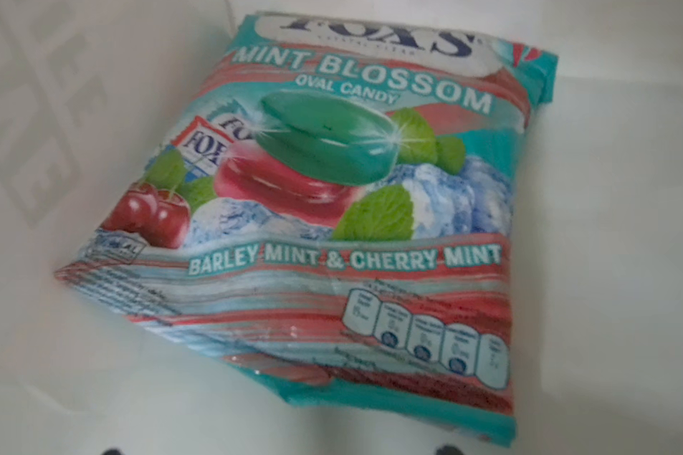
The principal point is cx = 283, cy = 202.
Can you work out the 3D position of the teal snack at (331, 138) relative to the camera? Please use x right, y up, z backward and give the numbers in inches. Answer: [0.8, 0.9, -7.6]
